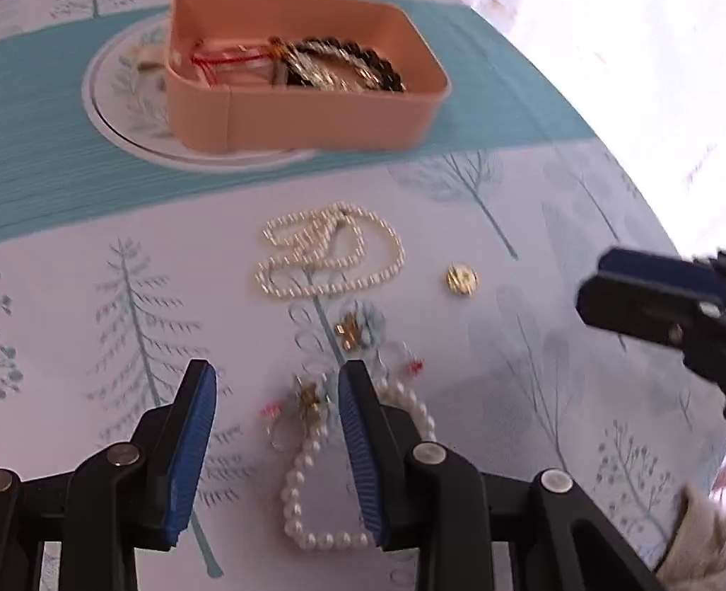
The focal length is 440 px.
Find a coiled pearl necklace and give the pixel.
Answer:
[333, 251]

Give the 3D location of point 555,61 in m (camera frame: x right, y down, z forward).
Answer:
(0.276, -0.299, 0.484)

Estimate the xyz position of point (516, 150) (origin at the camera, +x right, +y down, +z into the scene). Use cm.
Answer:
(12.6, -11.0, 31.8)

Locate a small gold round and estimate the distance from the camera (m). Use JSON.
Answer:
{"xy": [461, 277], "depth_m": 0.238}

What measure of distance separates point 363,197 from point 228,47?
0.549ft

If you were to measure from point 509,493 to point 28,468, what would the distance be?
0.596 ft

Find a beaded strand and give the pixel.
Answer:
(326, 488)

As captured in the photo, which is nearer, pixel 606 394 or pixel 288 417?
pixel 288 417

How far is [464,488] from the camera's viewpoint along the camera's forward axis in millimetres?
72

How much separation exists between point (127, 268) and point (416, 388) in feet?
0.50

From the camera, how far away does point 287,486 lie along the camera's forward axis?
0.17 m

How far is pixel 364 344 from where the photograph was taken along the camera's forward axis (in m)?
0.21

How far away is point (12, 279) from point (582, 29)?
614 mm

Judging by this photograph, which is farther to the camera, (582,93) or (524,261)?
(582,93)

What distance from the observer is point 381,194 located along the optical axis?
10.02 inches

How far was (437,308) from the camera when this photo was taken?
0.23m

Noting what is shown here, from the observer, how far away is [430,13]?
0.40 metres

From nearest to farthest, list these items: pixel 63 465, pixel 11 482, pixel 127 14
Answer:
pixel 11 482 → pixel 63 465 → pixel 127 14

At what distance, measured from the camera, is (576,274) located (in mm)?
275

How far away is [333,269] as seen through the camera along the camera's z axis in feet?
0.73
